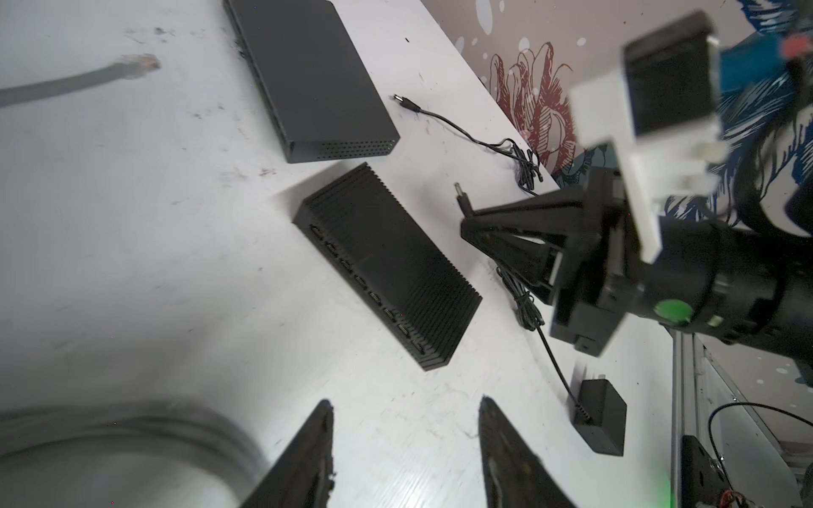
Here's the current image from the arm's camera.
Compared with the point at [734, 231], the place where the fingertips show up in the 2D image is lower.
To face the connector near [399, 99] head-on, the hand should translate 0.1 centimeters left and 8.4 centimeters up.
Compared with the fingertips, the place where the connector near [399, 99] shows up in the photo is higher.
